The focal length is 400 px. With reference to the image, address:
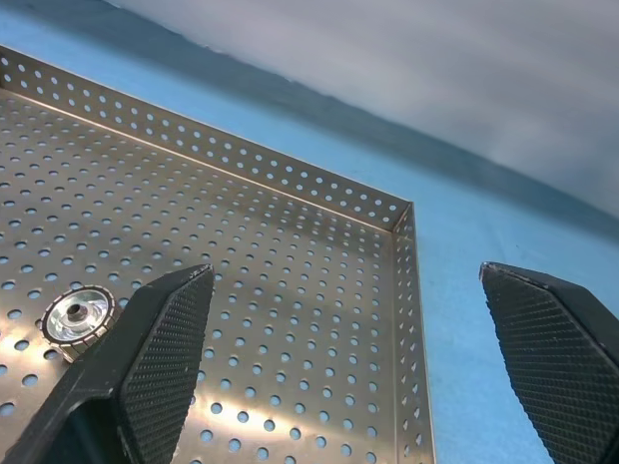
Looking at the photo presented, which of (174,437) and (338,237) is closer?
(174,437)

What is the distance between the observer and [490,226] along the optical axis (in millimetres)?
519

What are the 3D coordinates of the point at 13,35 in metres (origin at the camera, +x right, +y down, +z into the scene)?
(-0.330, -0.220, 0.432)

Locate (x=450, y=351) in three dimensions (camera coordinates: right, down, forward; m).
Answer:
(0.113, 0.096, 0.314)

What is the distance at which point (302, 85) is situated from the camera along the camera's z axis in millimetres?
617

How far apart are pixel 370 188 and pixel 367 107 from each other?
11.77 inches

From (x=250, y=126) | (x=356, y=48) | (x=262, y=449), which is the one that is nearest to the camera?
(x=262, y=449)

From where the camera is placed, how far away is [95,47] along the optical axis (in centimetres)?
47.4

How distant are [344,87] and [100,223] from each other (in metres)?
0.447

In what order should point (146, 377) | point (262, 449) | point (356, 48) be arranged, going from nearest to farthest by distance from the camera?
1. point (146, 377)
2. point (262, 449)
3. point (356, 48)

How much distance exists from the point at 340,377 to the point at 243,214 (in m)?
0.166

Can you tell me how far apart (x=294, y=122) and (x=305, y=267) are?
25.4cm

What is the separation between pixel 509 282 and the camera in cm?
8.9

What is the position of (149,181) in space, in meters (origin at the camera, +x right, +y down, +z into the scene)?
(-0.137, -0.044, 0.335)

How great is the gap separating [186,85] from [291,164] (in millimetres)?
213

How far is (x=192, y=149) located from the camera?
37.1 cm

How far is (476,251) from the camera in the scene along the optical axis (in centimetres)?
45.7

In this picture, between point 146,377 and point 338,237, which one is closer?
point 146,377

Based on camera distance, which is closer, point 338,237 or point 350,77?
point 338,237

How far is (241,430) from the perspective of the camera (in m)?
0.211

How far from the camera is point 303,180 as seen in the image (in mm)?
380

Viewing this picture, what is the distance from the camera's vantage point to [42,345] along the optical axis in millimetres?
208

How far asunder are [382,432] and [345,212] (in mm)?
215
